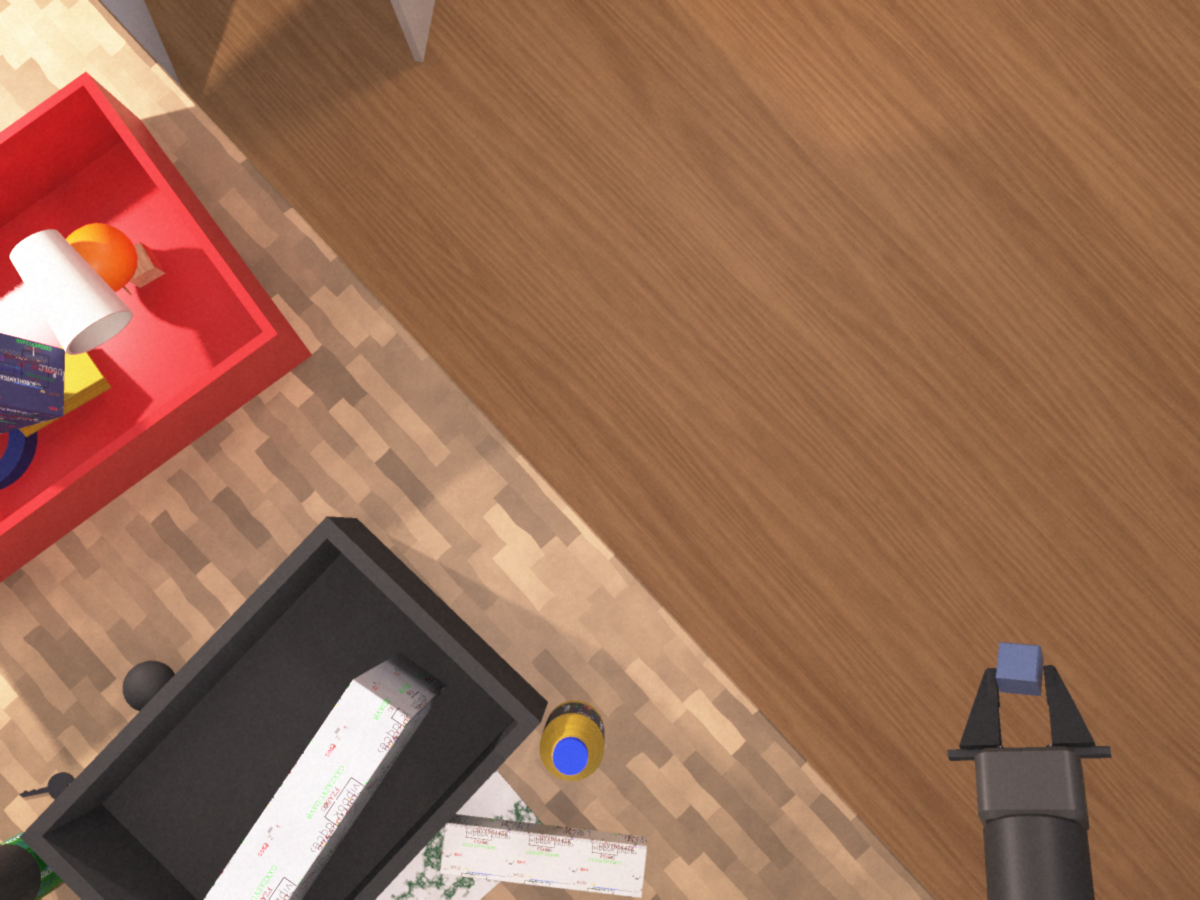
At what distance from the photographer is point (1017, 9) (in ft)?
6.38

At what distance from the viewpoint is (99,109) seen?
1076 millimetres

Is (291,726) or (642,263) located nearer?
(291,726)

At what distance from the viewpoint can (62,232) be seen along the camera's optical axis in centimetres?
113.9

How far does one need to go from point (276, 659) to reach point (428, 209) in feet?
3.35

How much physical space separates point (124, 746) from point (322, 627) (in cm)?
20.5

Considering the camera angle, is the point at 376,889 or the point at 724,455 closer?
the point at 376,889

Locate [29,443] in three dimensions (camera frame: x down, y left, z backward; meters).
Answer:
(-0.006, 0.556, -1.109)

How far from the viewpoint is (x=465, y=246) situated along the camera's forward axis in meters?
1.92

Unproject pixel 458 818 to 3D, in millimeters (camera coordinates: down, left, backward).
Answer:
(350, 134, -1079)

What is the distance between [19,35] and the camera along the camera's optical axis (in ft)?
3.80

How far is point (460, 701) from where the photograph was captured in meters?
1.10

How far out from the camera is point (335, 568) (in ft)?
3.65

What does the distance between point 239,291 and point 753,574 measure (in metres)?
1.09

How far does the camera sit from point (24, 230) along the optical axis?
3.737ft

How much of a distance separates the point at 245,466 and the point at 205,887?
1.332 ft

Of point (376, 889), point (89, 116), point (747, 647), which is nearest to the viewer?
point (376, 889)

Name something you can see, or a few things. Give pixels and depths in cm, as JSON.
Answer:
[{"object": "cup", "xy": [70, 292], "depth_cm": 98.9}, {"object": "bottle", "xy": [573, 741], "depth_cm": 97.1}]
